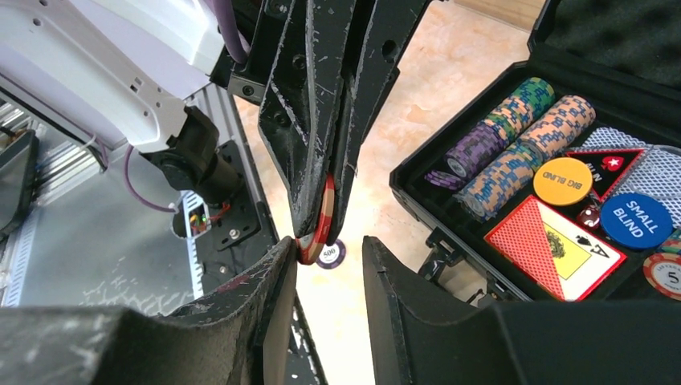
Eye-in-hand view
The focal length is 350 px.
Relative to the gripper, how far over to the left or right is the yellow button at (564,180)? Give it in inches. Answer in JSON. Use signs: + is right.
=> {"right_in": 8}
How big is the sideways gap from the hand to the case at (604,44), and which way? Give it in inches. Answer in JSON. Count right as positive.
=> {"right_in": 10}
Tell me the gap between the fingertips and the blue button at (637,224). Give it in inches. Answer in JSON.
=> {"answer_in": 11}
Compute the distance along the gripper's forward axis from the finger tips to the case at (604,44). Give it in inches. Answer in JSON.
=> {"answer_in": 10}
